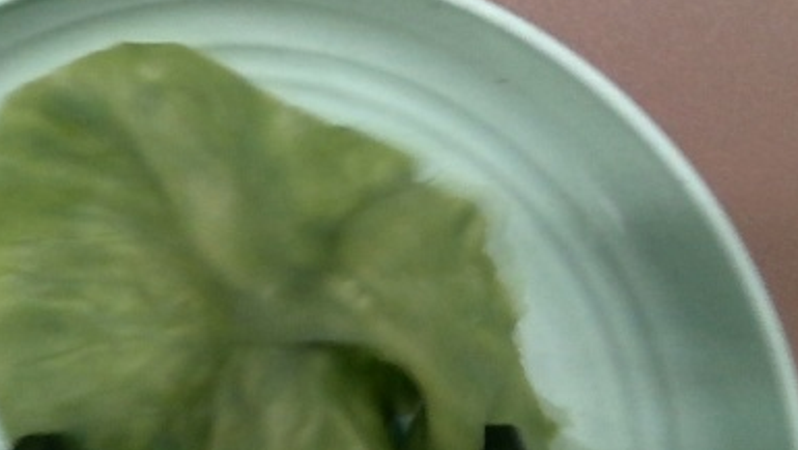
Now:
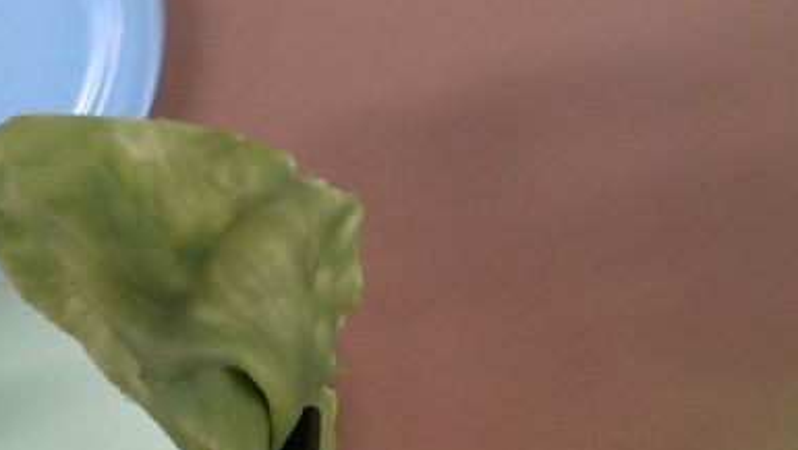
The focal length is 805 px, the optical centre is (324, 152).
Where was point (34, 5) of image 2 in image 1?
out of view
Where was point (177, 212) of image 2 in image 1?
moved
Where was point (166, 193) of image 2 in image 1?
moved
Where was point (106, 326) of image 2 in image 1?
moved
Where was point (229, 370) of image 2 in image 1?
moved
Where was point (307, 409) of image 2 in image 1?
on the gripper
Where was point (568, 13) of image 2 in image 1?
out of view
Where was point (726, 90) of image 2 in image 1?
out of view
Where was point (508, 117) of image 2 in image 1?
out of view
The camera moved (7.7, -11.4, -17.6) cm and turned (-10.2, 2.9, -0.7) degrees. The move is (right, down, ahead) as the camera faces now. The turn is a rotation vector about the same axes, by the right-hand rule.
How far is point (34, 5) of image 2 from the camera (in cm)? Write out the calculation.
In image 1: out of view, so can't triangulate
Depth by eye ≈ 29.9 cm
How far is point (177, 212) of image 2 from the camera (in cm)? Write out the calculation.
In image 1: it moved, so can't triangulate
Depth by eye ≈ 14.7 cm
